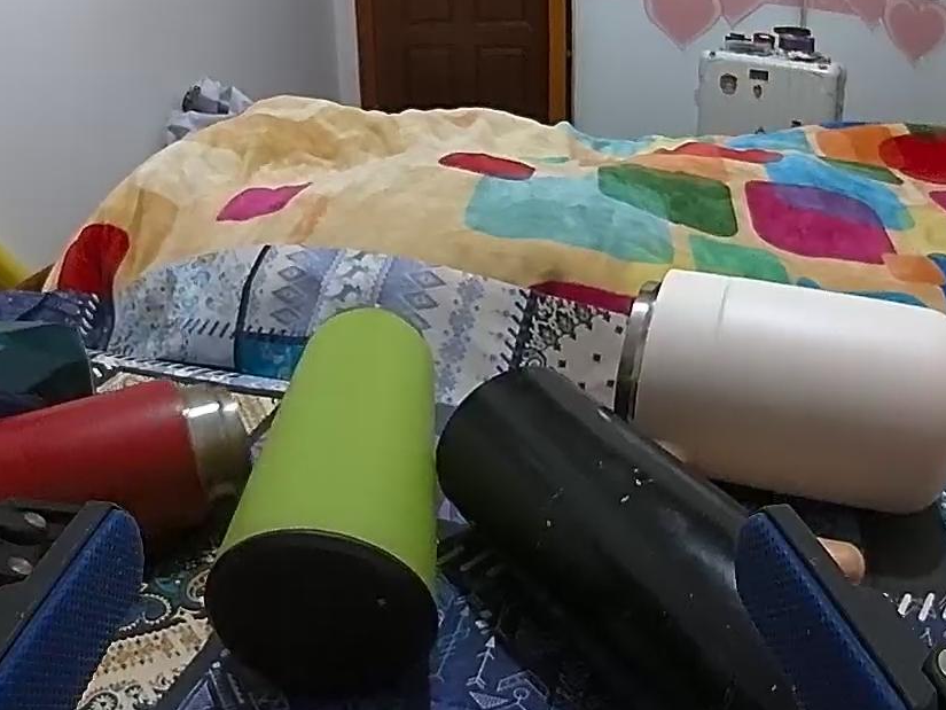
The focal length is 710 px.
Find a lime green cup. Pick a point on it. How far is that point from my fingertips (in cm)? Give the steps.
Where the fingertips would meet: pixel (440, 513), depth ≈ 12.9 cm
Lime green cup: pixel (325, 572), depth ≈ 16.8 cm
Forward = object depth − fingertip depth = 16.8 − 12.9 = 3.9 cm
Right of the fingertips ≈ -2.8 cm
Down from the fingertips ≈ 2.7 cm
Total distance = √(forward² + right² + down²) = √(3.9² + (-2.8)² + 2.7²) = 5.5 cm
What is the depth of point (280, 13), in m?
2.33
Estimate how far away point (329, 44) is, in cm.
272.9
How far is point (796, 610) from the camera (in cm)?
8.5
